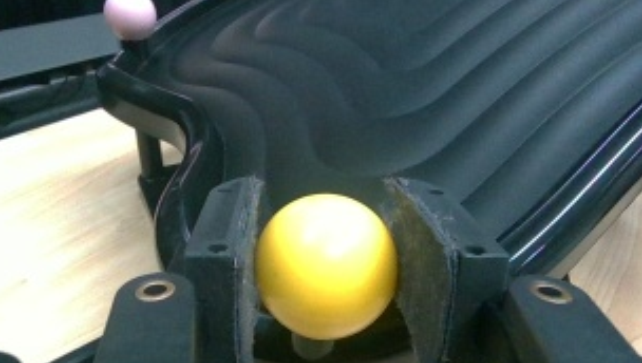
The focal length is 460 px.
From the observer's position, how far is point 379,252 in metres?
0.09

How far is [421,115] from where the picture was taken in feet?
0.56

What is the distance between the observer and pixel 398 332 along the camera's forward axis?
10.4 cm

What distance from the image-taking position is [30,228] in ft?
0.97

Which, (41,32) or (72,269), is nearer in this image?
(72,269)

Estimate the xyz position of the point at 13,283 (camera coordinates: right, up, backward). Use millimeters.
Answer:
(-183, -61, -255)

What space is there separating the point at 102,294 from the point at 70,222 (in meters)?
0.08

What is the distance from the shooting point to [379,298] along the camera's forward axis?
8.6 cm

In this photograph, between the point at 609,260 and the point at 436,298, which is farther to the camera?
the point at 609,260

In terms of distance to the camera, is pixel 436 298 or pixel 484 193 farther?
pixel 484 193

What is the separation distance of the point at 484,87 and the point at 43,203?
308mm

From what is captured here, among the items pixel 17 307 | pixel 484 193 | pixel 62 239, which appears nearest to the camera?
pixel 484 193

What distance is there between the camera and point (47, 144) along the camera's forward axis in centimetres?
39.6

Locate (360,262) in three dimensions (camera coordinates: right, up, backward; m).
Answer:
(0.007, -0.014, -0.081)

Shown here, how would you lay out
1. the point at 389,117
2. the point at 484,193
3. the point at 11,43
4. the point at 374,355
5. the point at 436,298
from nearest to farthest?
1. the point at 436,298
2. the point at 374,355
3. the point at 484,193
4. the point at 389,117
5. the point at 11,43

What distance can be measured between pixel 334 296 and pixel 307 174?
0.301ft

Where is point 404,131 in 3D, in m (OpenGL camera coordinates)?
(0.029, 0.018, -0.168)

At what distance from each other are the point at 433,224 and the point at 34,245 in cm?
29.5

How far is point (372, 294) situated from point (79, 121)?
44.2cm

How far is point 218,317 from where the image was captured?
69 millimetres

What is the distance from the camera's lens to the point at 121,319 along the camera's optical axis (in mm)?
60

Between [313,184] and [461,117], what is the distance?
0.185ft

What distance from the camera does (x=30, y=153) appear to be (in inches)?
15.05
